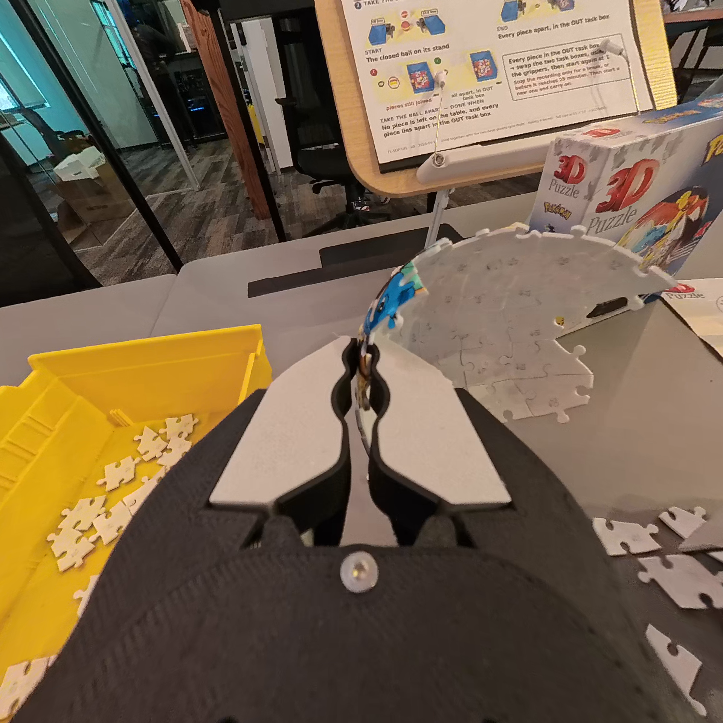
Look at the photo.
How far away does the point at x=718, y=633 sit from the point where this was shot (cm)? about 17.5 centimeters
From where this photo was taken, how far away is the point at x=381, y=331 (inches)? about 4.7 inches
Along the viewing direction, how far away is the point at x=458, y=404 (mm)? about 88 millimeters
